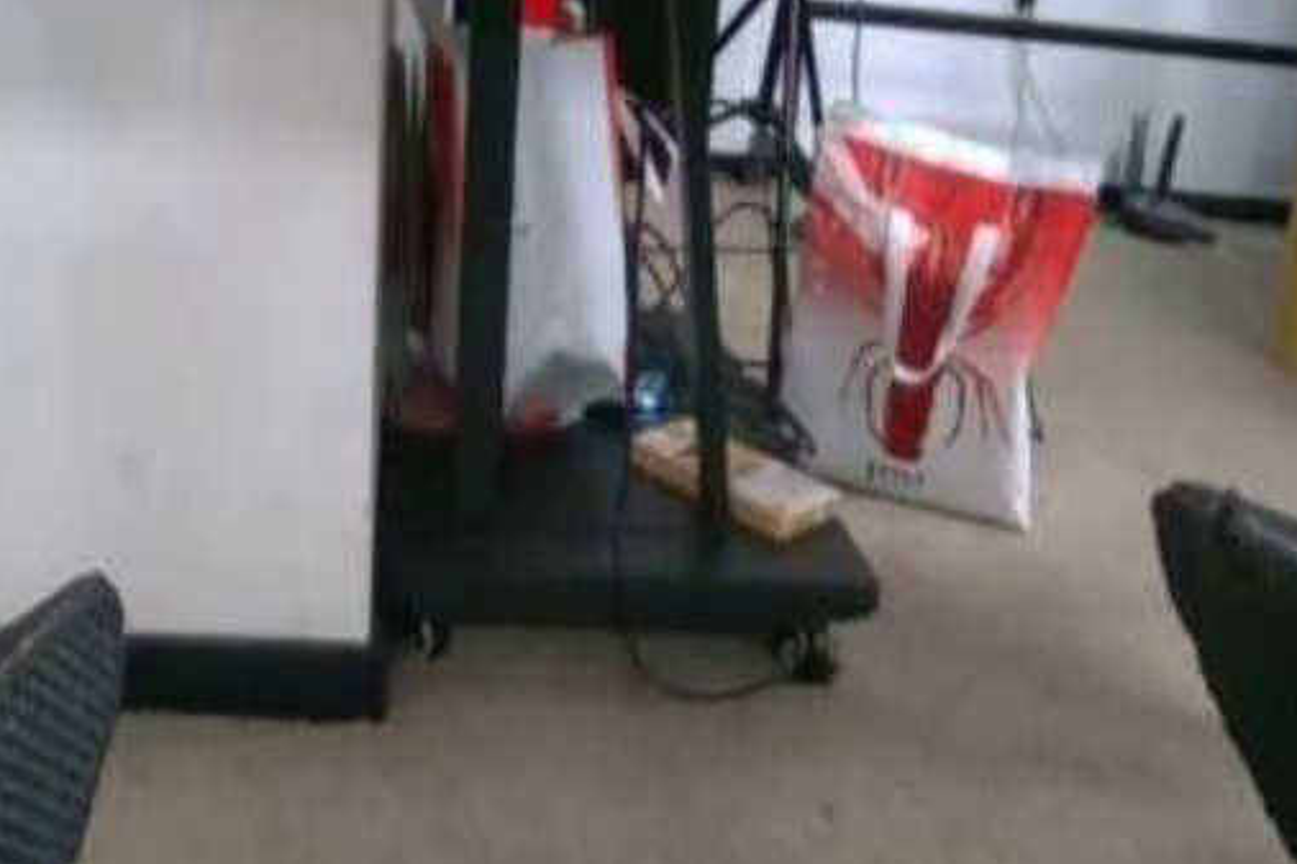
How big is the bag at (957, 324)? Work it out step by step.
Physical size ≈ 25.4 cm
Opposite edges: (801, 292), (1044, 342)
Apparent size = sqrt((1044 - 801)^2 + (342 - 292)^2) = 248 px
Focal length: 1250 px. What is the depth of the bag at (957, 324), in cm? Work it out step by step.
Distance = focal length * physical size / apparent size = 1250 * 25.4 / 248 = 128.0 cm
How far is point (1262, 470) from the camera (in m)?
1.592
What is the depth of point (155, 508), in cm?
89.1
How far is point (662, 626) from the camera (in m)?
1.032
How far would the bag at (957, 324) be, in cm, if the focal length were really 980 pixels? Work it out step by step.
Distance = focal length * physical size / apparent size = 980 * 25.4 / 248 = 100.4 cm
